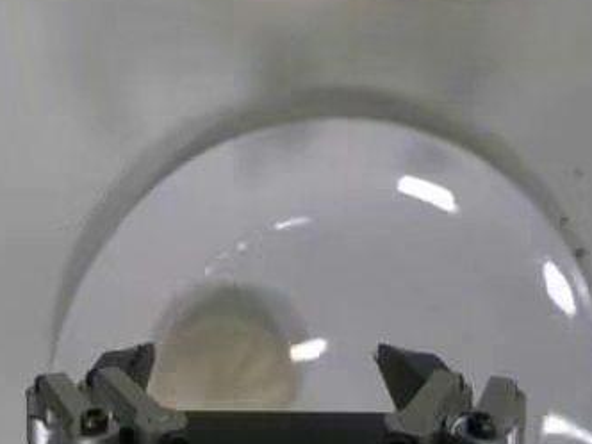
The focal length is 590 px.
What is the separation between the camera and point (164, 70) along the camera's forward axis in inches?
13.04

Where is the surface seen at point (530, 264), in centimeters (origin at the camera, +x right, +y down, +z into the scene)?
(13.5, 2.5, 35.6)

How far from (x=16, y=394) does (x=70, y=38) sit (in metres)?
0.204

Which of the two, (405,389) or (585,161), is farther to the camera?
(585,161)

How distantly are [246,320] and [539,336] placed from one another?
173mm

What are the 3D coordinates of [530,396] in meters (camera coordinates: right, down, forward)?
(0.138, 0.104, 0.362)

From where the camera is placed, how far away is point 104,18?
325mm

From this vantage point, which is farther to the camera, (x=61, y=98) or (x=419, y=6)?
(x=419, y=6)

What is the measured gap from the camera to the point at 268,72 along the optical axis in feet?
1.122

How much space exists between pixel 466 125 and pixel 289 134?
113 mm

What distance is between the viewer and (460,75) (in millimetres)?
366

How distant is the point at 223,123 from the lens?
337mm

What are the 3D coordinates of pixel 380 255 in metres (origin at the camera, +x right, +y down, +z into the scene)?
(0.048, 0.020, 0.348)

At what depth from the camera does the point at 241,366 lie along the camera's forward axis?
335 millimetres

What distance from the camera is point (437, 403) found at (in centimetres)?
17.2

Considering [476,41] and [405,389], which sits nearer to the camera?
[405,389]

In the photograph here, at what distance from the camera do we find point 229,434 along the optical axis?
0.522 feet

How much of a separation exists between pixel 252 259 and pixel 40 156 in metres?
0.133

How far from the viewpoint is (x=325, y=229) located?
0.341 m

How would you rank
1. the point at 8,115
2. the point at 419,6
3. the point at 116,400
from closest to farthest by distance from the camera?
1. the point at 116,400
2. the point at 8,115
3. the point at 419,6

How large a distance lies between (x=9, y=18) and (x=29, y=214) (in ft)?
0.365

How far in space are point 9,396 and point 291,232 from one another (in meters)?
0.184

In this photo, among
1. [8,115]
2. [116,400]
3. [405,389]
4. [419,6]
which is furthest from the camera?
[419,6]
